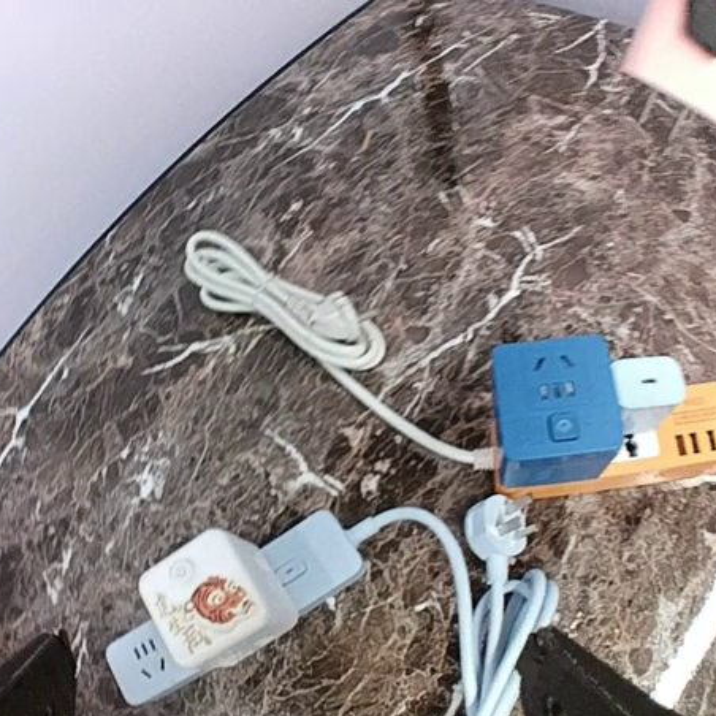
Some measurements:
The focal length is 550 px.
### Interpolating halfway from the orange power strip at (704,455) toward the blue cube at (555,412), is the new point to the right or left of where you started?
Left

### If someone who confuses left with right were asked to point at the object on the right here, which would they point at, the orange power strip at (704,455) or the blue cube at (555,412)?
The blue cube

